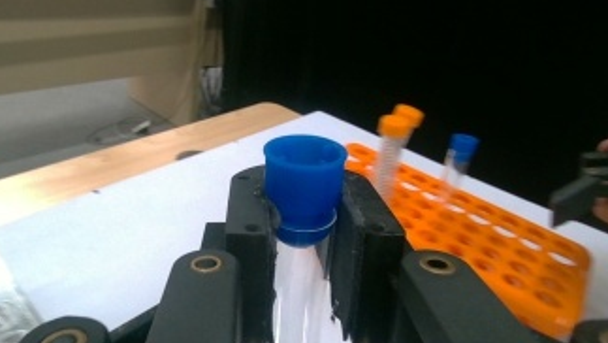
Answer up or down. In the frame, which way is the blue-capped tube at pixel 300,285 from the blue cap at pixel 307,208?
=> Down.
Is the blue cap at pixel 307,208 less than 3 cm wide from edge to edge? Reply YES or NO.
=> YES.
